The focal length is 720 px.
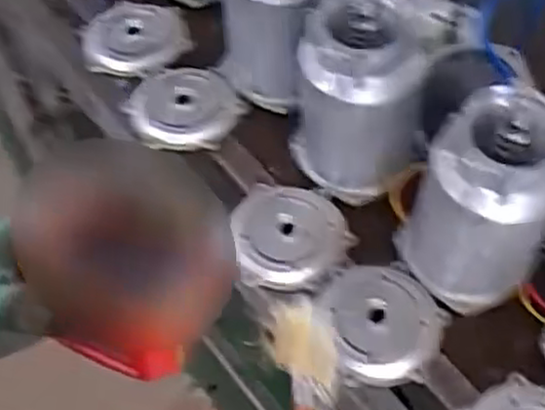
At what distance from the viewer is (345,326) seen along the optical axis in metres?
0.704

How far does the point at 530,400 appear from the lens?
663 mm

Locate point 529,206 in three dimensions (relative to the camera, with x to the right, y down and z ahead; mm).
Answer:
(219, 1, 599)

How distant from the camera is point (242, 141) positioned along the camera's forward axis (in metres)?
0.908

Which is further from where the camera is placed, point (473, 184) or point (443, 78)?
point (443, 78)

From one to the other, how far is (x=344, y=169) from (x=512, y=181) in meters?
0.302

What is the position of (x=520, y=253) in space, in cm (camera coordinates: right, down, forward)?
(24.5, 4.8, 69.6)

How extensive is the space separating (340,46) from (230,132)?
0.844ft

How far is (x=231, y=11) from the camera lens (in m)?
0.864

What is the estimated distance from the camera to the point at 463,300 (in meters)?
0.728

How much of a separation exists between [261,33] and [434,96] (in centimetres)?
21.3

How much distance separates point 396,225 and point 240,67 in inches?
11.45

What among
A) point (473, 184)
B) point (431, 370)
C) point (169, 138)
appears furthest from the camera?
point (169, 138)

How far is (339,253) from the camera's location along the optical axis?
0.781 meters

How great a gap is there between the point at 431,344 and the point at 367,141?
0.838 ft

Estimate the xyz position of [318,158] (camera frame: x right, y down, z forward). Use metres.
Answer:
(0.056, -0.056, 0.881)

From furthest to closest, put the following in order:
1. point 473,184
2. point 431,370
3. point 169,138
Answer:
point 169,138, point 431,370, point 473,184

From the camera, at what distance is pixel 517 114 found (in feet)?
1.970

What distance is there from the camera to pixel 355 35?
689 mm

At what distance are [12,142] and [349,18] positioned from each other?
1.586 m

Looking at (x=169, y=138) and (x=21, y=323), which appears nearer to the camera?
(x=21, y=323)

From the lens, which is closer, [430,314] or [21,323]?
[21,323]

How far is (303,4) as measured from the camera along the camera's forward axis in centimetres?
75.4
